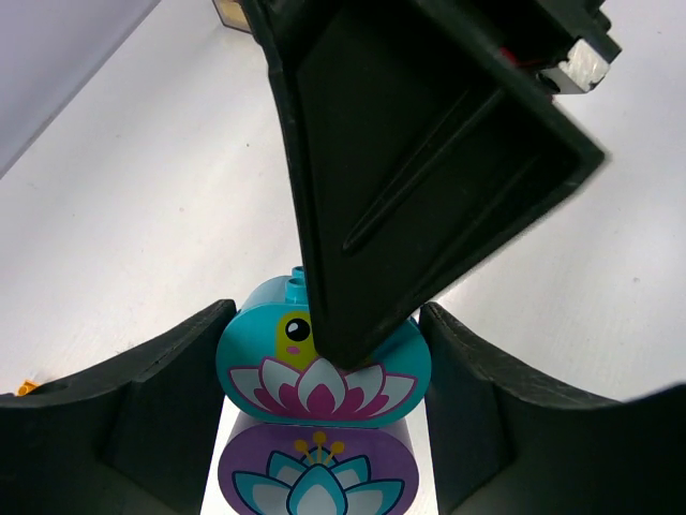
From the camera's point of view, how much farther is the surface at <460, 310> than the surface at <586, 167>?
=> 10 inches more distance.
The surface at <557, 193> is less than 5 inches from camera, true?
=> Yes.
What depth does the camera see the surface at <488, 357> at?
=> About 4 inches.
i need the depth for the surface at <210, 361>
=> 5 inches.
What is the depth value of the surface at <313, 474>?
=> Roughly 5 inches.
